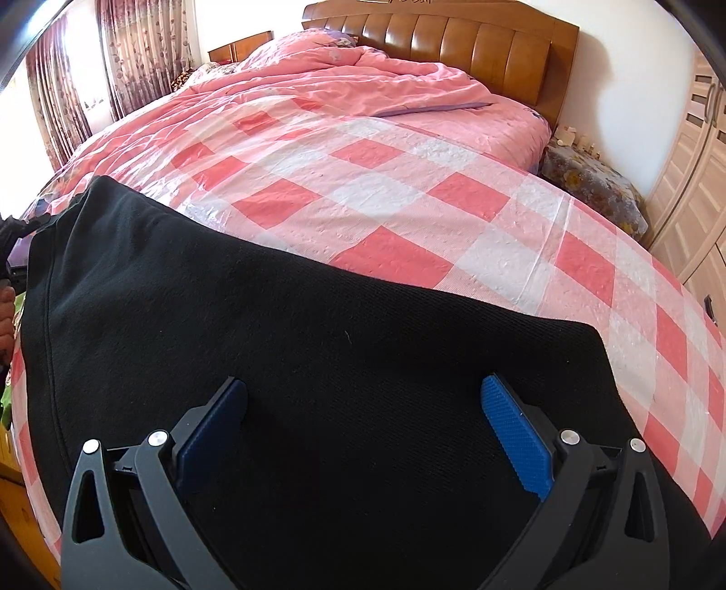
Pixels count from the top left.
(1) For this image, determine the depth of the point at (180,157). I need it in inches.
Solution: approximately 11.5 in
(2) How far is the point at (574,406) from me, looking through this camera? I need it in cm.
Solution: approximately 9.3 cm
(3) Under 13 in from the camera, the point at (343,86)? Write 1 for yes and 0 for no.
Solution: 0
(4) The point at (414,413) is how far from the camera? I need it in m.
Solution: approximately 0.107 m
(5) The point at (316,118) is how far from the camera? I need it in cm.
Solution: approximately 33.7 cm
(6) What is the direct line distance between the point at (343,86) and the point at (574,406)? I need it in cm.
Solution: approximately 84.4 cm
